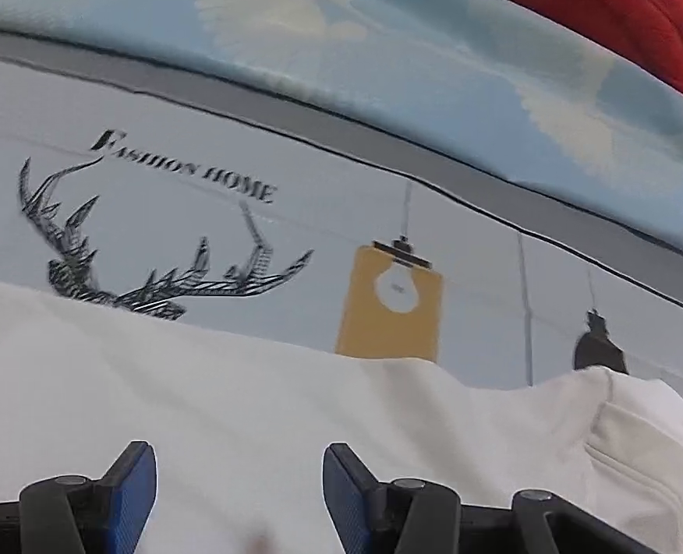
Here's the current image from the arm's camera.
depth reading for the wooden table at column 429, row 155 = wooden table not visible
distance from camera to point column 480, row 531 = 97 millimetres
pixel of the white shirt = column 72, row 386
